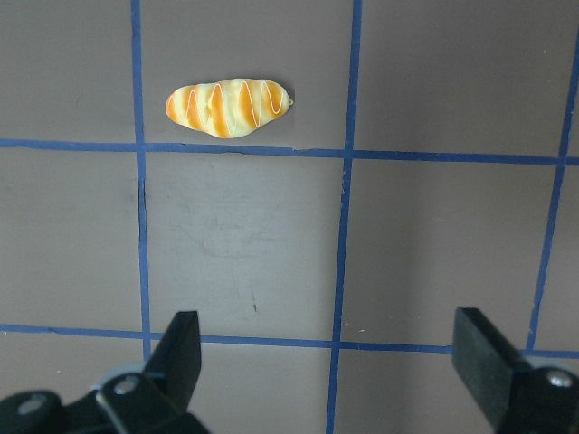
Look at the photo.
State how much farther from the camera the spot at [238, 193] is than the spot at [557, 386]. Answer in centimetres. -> approximately 40.6cm
